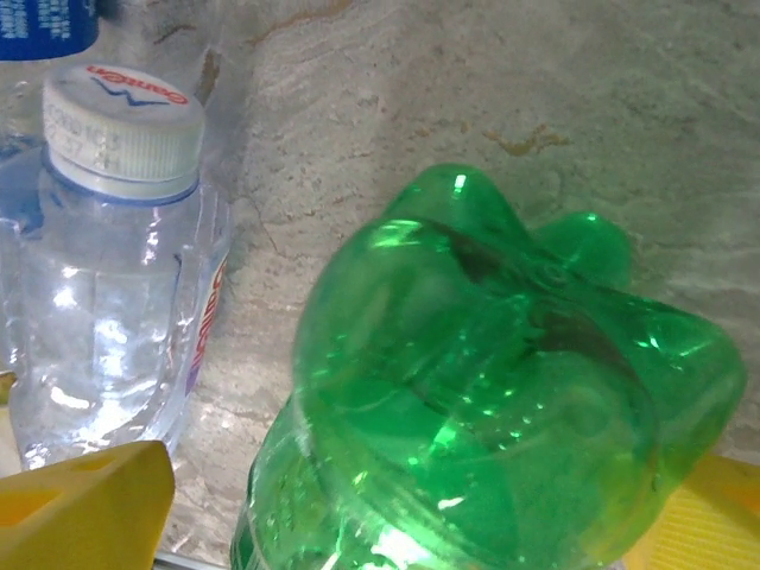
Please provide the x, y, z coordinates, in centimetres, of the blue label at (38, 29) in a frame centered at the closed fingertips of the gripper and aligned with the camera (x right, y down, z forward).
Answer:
(-8.4, -9.7, 1.8)
